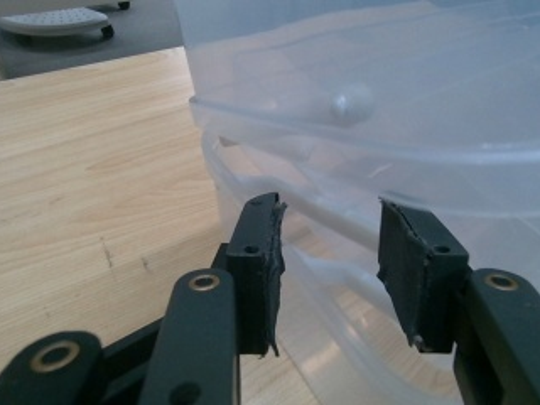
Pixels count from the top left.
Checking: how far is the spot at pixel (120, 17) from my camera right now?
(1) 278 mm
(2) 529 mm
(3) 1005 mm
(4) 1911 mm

4

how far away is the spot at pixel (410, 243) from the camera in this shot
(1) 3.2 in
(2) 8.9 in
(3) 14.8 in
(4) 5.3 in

1

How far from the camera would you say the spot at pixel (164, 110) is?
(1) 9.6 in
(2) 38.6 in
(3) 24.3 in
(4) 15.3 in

4

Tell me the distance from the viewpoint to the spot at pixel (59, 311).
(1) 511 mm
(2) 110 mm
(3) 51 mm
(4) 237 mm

4

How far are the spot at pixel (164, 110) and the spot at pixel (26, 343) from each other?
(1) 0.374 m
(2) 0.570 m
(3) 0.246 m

3

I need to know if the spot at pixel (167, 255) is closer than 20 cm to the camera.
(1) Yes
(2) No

2

